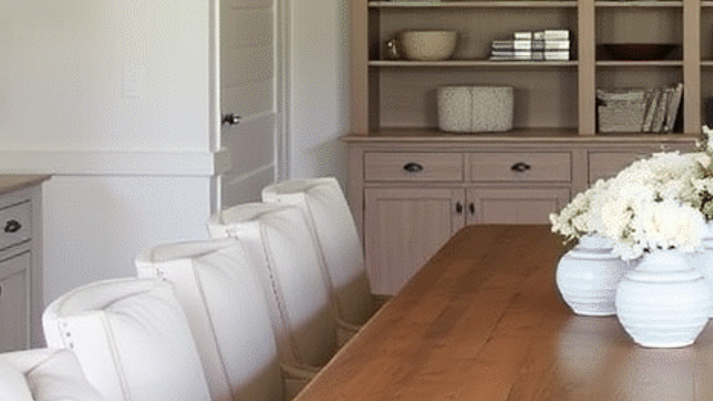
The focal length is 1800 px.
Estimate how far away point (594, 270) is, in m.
3.781
